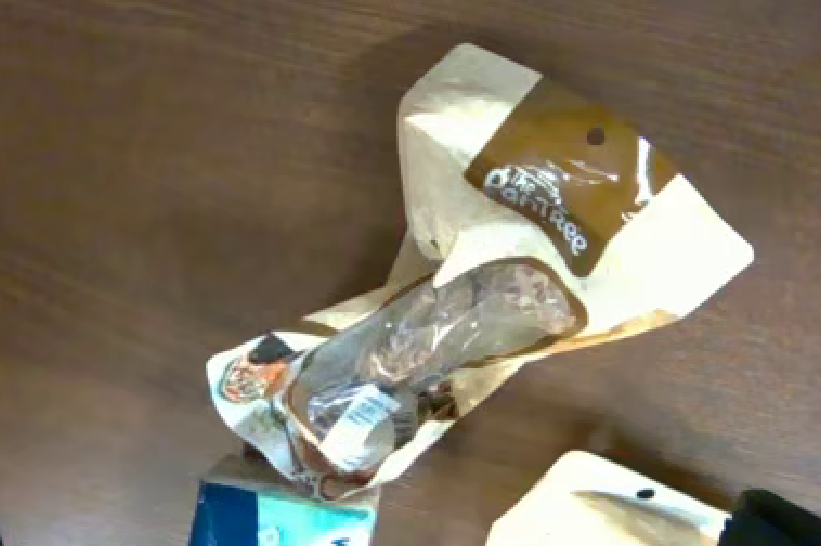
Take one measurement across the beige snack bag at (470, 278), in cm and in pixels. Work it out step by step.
Real size ≈ 20.2 cm
Edges: (276, 464), (629, 128)
Size in the image = √((629 - 276)² + (464 - 128)²) = 487 px
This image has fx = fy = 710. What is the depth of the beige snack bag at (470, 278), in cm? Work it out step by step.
Depth = focal length · real size / size in the image = 710 · 20.2 / 487 = 29.4 cm
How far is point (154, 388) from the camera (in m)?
0.347
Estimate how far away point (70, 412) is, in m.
0.350
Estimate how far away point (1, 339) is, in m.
0.354
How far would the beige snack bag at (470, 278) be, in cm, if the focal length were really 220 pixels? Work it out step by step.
Depth = focal length · real size / size in the image = 220 · 20.2 / 487 = 9.1 cm
